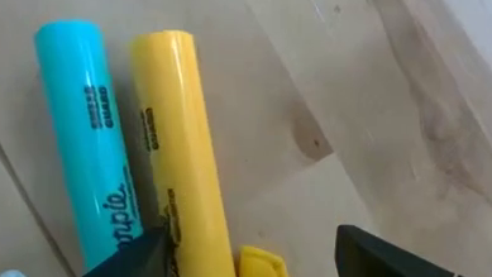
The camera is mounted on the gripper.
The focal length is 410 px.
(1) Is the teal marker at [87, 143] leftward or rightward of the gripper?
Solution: left
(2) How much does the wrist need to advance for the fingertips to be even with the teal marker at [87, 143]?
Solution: 6 mm
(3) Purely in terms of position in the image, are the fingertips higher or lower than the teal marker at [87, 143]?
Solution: lower
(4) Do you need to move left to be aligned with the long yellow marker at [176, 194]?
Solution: yes
